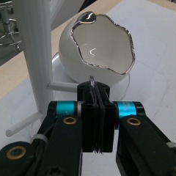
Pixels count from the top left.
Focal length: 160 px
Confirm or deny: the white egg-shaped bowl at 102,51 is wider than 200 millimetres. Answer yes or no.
No
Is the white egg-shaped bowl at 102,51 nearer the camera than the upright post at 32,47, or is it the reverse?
upright post
